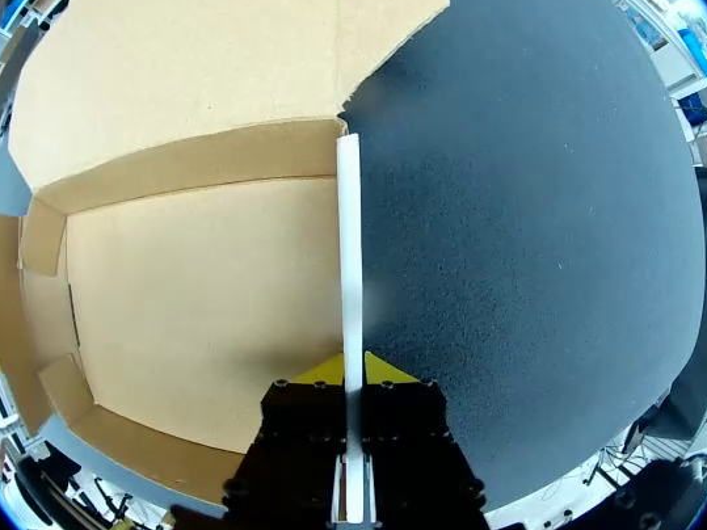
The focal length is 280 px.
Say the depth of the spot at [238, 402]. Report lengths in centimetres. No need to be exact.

From the lens, the spot at [238, 402] is about 11 centimetres away.

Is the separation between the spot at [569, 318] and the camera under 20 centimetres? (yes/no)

Yes

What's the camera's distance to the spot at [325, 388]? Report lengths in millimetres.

The camera is separated from the spot at [325, 388] by 76 millimetres.

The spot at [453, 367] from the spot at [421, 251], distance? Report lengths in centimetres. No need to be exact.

The real-world distance between the spot at [453, 367] and the spot at [421, 251] is approximately 5 centimetres.

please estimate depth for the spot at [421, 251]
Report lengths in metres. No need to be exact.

Relative to the camera, the spot at [421, 251] sits at a depth of 0.11 metres.

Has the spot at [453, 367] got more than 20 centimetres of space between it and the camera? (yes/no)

No

